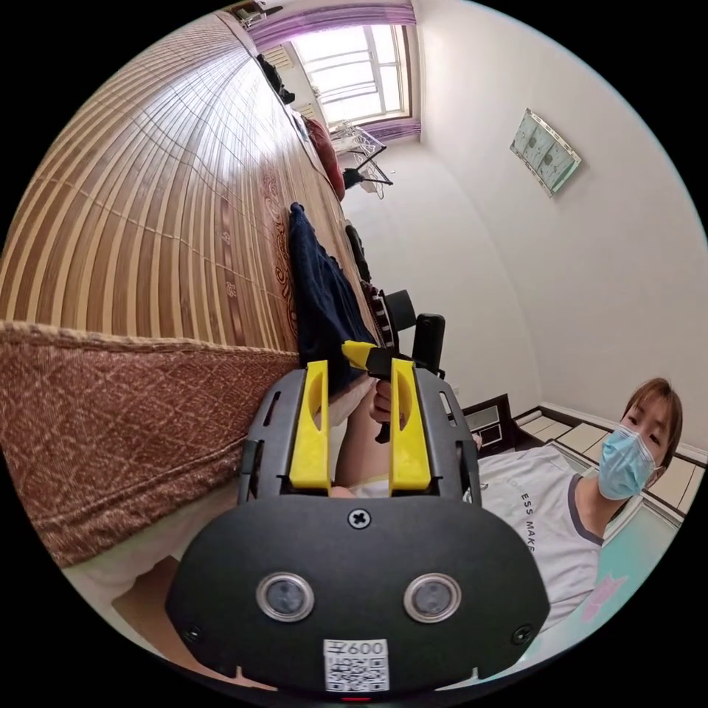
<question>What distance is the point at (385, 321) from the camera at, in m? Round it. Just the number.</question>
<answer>1.5</answer>
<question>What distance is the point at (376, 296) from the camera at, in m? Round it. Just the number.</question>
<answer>1.5</answer>
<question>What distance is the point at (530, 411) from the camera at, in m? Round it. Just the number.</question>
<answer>3.8</answer>
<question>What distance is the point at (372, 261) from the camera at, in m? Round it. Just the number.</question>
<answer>4.2</answer>
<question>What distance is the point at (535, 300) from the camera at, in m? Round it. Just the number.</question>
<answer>3.0</answer>
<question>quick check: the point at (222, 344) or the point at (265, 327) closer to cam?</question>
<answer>point at (222, 344)</answer>
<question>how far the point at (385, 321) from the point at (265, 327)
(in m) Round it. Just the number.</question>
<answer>1.3</answer>
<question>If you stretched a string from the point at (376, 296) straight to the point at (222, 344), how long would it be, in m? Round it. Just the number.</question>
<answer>1.4</answer>
